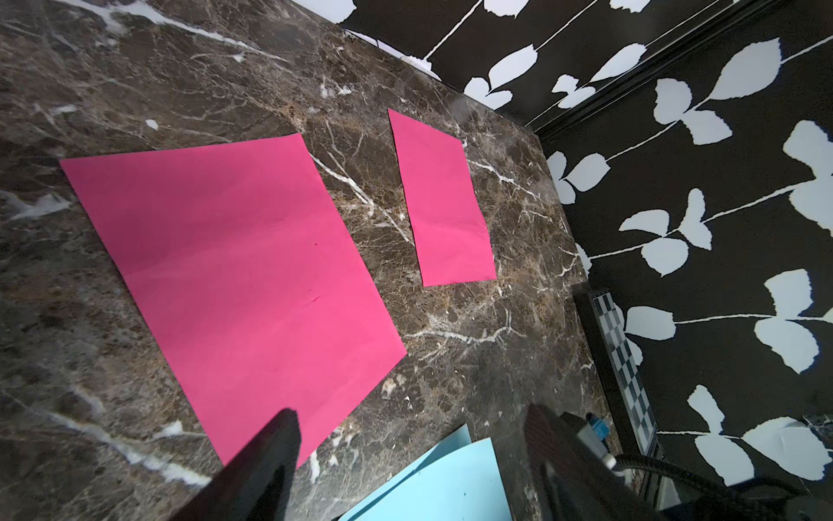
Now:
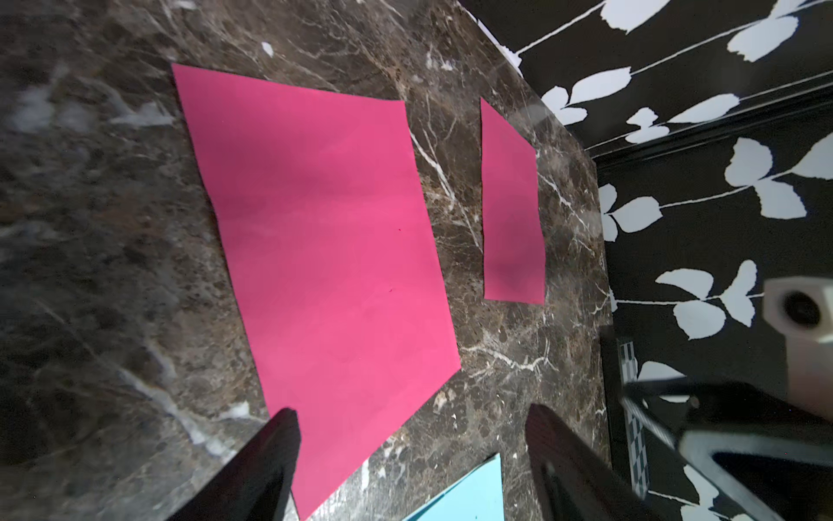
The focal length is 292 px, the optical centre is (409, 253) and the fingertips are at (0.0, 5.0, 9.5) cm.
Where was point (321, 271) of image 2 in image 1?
[237, 296]
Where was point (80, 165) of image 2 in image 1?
out of view
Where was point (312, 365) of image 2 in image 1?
[241, 379]
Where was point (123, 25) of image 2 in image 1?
[11, 140]
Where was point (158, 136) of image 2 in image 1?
[57, 220]
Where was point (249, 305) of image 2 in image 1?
[168, 339]
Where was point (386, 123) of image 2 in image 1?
[285, 156]
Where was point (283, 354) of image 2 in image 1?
[209, 375]
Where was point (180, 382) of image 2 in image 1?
[109, 415]
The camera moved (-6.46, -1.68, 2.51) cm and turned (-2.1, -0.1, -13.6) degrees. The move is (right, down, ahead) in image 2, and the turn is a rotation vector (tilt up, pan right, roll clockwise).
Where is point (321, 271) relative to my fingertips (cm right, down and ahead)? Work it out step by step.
Match in image 1: (237, 296)
Lens distortion: small
Corrected for the turn = (237, 296) rotated by (2.1, 0.1, 13.6) degrees = (234, 244)
Disparity in x = 234 - 321 = -87 px
Pixels from centre = 234 - 409 = -175 px
Depth = (focal length · move right - pixels from centre · move ahead) / disparity = (292 · (-6.46) - (-175) · 2.51) / (-87) = (-1886.32 - (-439.25)) / (-87) = -1447.07 / (-87) = 16.6 cm
Right of the camera = (x - centre x) · depth / focal length = (321 - 409) · 16.6 / 292 = -5.0 cm
Down from the camera = (y - centre y) · depth / focal length = (271 - 253) · 16.6 / 292 = 1.0 cm
Offset = (right, down, depth) - fingertips = (-5.0, 1.0, 16.6) - (0.0, 5.0, 9.5) = (-5.0, -4.0, 7.1) cm
If I closed now, would that point be between the fingertips? no
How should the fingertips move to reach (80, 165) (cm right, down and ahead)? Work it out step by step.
Match in image 1: out of view, so can't triangulate
Depth ≈ 10.5 cm
Right of the camera ≈ -11.9 cm
Down from the camera ≈ -2.9 cm
Offset = (right, down, depth) - fingertips = (-11.9, -2.9, 10.5) - (0.0, 5.0, 9.5) = (-11.9, -7.9, 1.0) cm
If I closed now, would that point be between the fingertips? no
